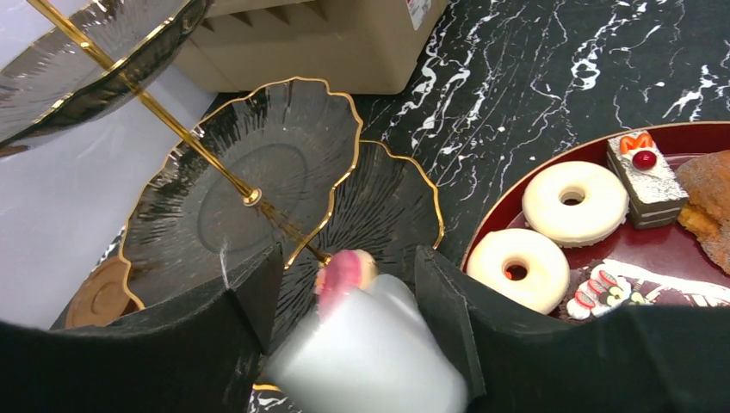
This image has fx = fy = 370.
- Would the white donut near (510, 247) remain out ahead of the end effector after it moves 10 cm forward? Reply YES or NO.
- NO
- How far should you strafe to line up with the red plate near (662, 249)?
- The side offset from the fingertips to the red plate near (662, 249) works out to 21.5 cm to the right.
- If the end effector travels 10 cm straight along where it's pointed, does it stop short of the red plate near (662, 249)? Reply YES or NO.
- NO
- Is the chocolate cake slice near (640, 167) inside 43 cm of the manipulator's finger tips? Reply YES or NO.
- YES
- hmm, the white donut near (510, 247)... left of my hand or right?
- Relative to my fingers, the white donut near (510, 247) is on my right.
